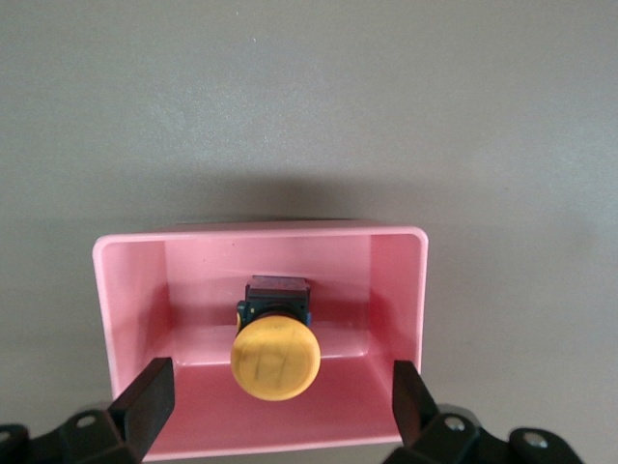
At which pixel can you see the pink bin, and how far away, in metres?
(130, 301), 0.180 metres

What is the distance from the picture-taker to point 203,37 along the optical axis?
20.8 cm

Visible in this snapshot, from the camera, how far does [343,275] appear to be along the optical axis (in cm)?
24.2

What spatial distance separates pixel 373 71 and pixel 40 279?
237 mm

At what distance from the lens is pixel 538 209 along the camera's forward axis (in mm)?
248

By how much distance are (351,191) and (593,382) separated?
0.24 metres

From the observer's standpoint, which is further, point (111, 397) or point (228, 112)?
point (111, 397)

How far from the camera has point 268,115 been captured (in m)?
0.22

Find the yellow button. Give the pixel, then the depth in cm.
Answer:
(275, 361), 16.1 cm

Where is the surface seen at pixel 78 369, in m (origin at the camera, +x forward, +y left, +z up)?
(0.237, 0.149, -0.087)

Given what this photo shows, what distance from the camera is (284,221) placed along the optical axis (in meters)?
0.23

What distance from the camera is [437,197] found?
23.9 centimetres

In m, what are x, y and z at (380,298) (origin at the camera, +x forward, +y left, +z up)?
(0.226, -0.042, -0.039)

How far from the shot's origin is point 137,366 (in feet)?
0.60

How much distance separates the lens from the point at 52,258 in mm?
223

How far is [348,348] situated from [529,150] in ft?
0.58

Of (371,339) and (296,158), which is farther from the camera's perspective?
(371,339)

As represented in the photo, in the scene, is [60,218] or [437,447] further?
[60,218]

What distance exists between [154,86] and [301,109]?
84 millimetres
